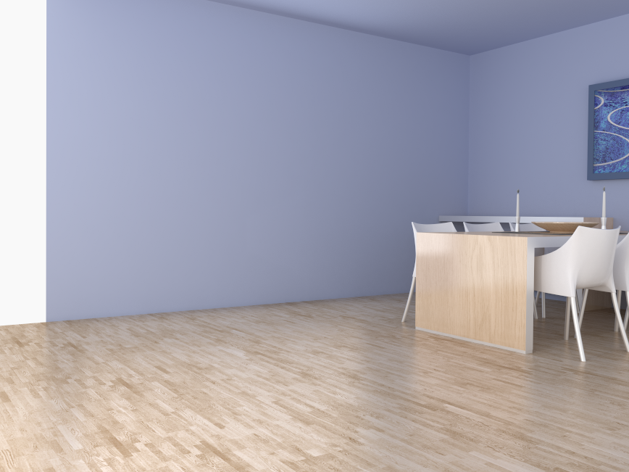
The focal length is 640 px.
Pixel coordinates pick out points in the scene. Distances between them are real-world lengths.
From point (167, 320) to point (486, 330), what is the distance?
246 cm

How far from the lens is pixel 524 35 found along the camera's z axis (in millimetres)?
6497

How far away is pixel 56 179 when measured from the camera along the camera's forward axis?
498 centimetres

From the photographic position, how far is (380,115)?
6.68 meters

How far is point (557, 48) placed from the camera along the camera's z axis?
639cm

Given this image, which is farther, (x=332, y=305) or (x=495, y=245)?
(x=332, y=305)

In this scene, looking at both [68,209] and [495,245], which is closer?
[495,245]

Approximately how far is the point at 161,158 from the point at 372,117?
2.32m

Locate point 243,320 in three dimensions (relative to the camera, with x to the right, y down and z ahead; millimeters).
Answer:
(-565, 665, 5117)

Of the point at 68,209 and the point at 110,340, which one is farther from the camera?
the point at 68,209

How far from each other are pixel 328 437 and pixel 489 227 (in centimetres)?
353

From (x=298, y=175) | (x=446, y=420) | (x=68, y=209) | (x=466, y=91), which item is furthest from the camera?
(x=466, y=91)

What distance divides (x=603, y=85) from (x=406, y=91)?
1.97 m

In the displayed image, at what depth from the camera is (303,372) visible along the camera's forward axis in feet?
11.3

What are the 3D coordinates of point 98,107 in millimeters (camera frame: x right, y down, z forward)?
(-1715, -1018, 5126)

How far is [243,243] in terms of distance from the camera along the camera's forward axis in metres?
5.87

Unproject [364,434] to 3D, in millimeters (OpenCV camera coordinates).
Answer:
(194, 764, 2482)

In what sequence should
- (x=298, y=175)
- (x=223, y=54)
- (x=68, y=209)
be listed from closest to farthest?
(x=68, y=209) < (x=223, y=54) < (x=298, y=175)

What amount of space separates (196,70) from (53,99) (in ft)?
3.97

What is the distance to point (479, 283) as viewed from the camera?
13.9 ft

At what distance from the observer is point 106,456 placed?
7.41ft

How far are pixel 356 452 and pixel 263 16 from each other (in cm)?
459

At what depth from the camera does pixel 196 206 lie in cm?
560
